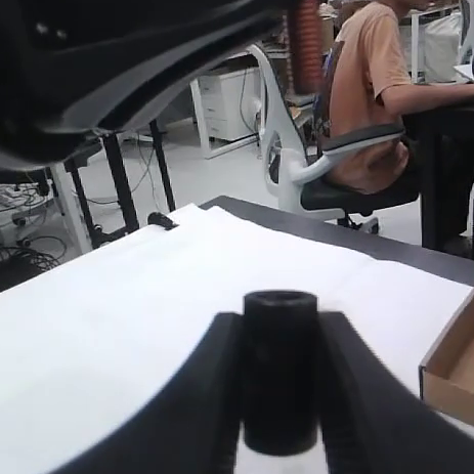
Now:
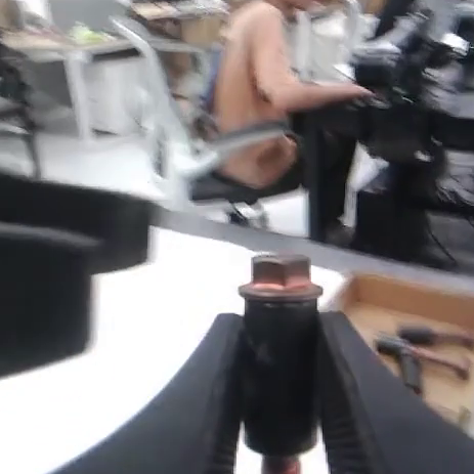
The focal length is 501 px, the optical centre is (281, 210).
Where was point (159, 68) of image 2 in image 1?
[272, 74]
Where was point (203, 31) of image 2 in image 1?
[314, 37]
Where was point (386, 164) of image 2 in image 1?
out of view
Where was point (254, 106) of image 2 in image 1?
[367, 110]
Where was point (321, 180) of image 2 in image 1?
[438, 187]
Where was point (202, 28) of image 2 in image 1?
[313, 34]
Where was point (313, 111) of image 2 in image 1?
[430, 113]
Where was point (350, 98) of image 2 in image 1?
[471, 99]
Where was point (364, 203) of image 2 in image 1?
out of view
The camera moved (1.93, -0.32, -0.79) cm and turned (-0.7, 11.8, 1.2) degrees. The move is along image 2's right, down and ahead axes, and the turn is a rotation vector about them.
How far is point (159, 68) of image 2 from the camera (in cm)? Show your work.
Same point in image 1: (272, 74)
Lens distortion: small
With the camera's turn undone = (272, 74) rotated by (0.7, -11.8, -1.2) degrees = (164, 65)
Parallax in x = 164 - 159 = 5 px, too small to triangulate
Estimated depth: about 153.2 cm
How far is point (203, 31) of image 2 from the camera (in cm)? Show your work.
Same point in image 1: (314, 37)
Lens distortion: small
With the camera's turn undone = (314, 37) rotated by (0.7, -11.8, -1.2) degrees = (206, 29)
Parallax in x = 206 - 203 = 3 px, too small to triangulate
Estimated depth: about 312.0 cm
